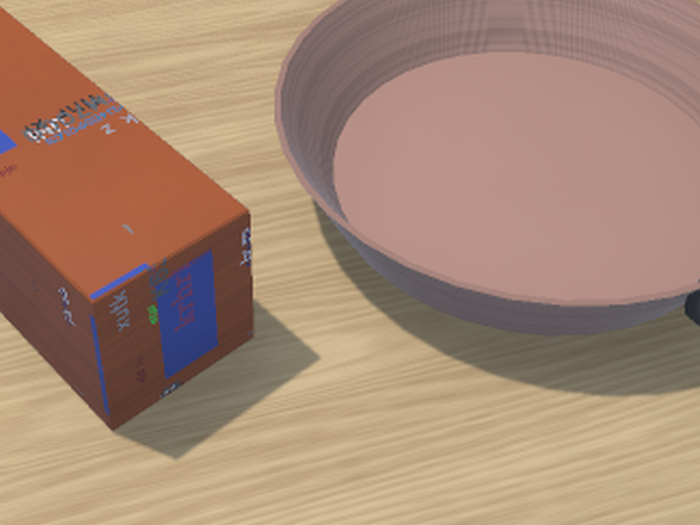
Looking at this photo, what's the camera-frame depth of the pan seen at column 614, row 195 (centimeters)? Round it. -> around 58 cm
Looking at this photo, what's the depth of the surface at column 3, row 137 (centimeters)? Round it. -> around 49 cm
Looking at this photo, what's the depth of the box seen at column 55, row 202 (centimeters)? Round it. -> around 47 cm
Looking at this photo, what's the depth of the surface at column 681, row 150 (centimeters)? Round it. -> around 60 cm
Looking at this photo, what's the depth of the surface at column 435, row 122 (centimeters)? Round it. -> around 61 cm
